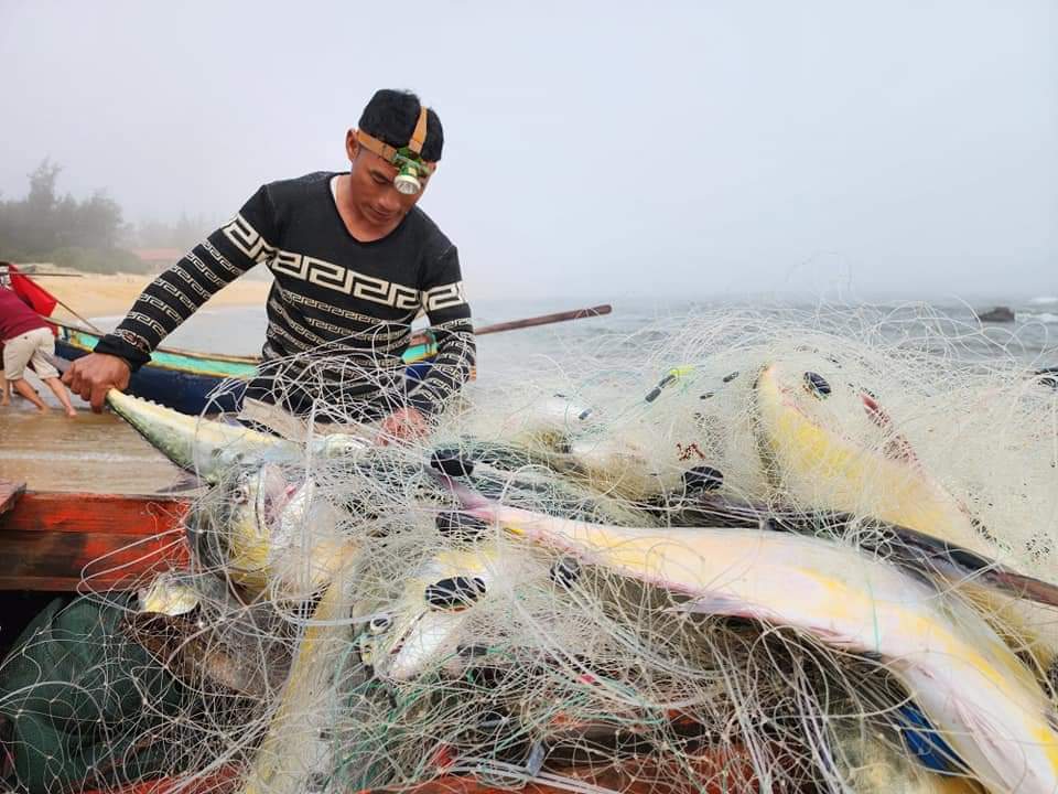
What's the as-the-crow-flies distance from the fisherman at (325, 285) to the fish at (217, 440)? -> 2.2 feet.
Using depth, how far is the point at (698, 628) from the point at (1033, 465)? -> 2.3 feet.
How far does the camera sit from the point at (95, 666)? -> 4.2 feet.
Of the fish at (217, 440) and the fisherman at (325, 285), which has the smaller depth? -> The fish.
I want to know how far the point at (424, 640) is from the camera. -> 3.5 feet.
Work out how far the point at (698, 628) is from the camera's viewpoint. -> 3.4 feet.
